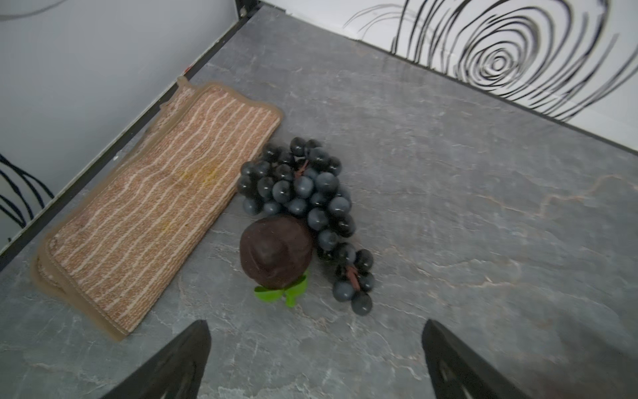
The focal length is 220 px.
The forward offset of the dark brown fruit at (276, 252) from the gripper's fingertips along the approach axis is 71 mm.
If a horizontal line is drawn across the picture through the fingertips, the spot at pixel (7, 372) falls below it.
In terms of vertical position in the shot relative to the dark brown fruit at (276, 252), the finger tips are further down.
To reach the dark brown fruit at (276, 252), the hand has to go left.
